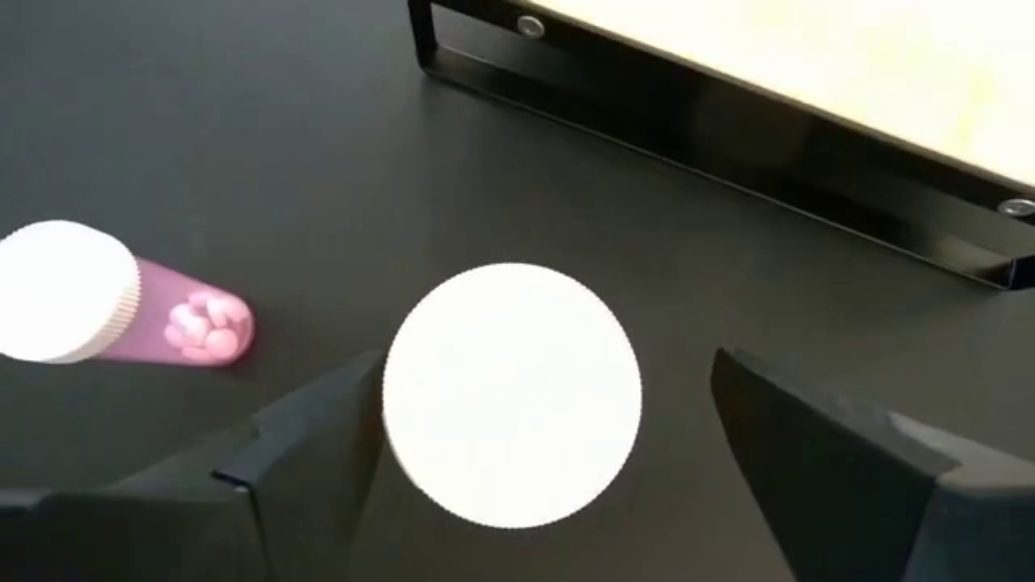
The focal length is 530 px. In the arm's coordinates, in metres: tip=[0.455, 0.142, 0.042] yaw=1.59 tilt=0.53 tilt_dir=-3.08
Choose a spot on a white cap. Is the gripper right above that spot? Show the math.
White cap: pixel (510, 393)
Going straight down, the gripper lands at: (565, 382)
Error right in the image ≈ -0.010 m
Error up in the image ≈ -0.002 m
Image right, in the arm's axes = (cos(yaw), sin(yaw)) = (cos(1.59), sin(1.59)) = (-0.019, 1.000)
Image up, in the arm's axes = (-sin(yaw), cos(yaw)) = (-1.000, -0.019)
Move = error right × image right + error up × image up = -0.010 × (-0.019, 1.000) + (-0.002) × (-1.000, -0.019) = (0.002, -0.010) m
Goal = tip + move = (0.455, 0.142) + (0.002, -0.010) = (0.457, 0.132) m
Length of the move = √(0.002² + (-0.010)²) = 0.010 m
Lined up (within 0.02 m)? 0.010 < 0.02, so yes
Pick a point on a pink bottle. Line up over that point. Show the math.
Pink bottle: pixel (97, 299)
Going straight down, the gripper lands at: (565, 382)
Error right in the image ≈ -0.086 m
Error up in the image ≈ 0.015 m
Image right, in the arm's axes = (cos(yaw), sin(yaw)) = (cos(1.59), sin(1.59)) = (-0.019, 1.000)
Image up, in the arm's axes = (-sin(yaw), cos(yaw)) = (-1.000, -0.019)
Move = error right × image right + error up × image up = -0.086 × (-0.019, 1.000) + 0.015 × (-1.000, -0.019) = (-0.013, -0.086) m
Goal = tip + move = (0.455, 0.142) + (-0.013, -0.086) = (0.442, 0.056) m
Length of the move = √((-0.013)² + (-0.086)²) = 0.087 m
Lined up before the move (within 0.02 m)? 0.087 ≥ 0.02, so no
